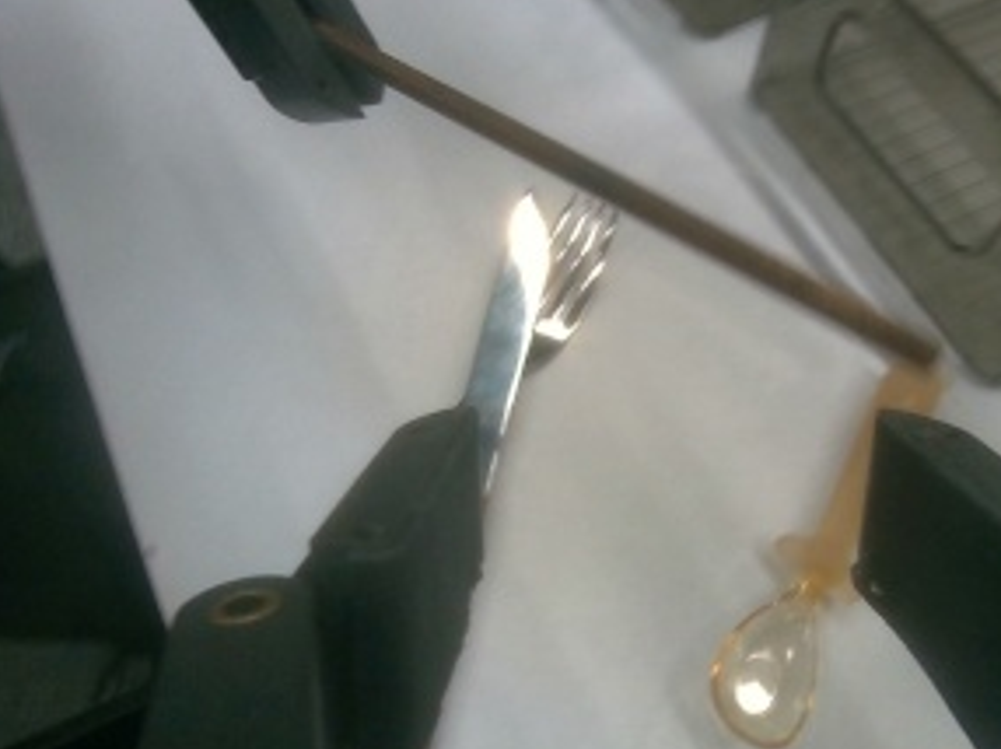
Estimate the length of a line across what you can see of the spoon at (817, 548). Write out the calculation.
Actual span ≈ 12.0 cm
Edge pixels: (741, 736), (890, 369)
Span in the image = √((890 - 741)² + (736 - 369)²) = 396 px
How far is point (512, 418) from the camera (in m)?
0.233
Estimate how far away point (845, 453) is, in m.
0.236
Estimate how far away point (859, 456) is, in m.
0.232
